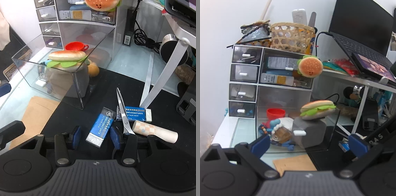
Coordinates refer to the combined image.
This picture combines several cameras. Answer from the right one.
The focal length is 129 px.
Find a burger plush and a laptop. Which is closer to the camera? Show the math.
Burger plush: pixel (309, 67), depth: about 29.6 cm
Laptop: pixel (360, 33), depth: about 43.9 cm
Comparison: 29.6 < 43.9
Answer: burger plush
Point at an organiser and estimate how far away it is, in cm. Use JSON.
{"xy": [243, 80], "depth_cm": 28.0}
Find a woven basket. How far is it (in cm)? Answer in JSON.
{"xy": [292, 36], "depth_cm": 27.1}
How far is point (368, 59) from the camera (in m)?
0.325
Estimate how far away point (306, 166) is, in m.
0.191
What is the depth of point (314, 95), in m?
0.536
